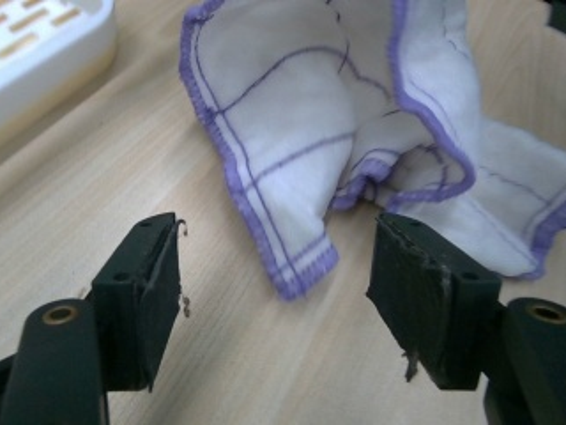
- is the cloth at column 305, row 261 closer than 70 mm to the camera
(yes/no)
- No.
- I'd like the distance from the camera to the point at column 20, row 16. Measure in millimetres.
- 166 mm.
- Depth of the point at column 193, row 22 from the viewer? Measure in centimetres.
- 16 cm.
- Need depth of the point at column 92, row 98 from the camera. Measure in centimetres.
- 17 cm.
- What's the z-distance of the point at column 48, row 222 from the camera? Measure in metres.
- 0.14 m.
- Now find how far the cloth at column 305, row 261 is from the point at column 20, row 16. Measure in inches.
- 7 in.
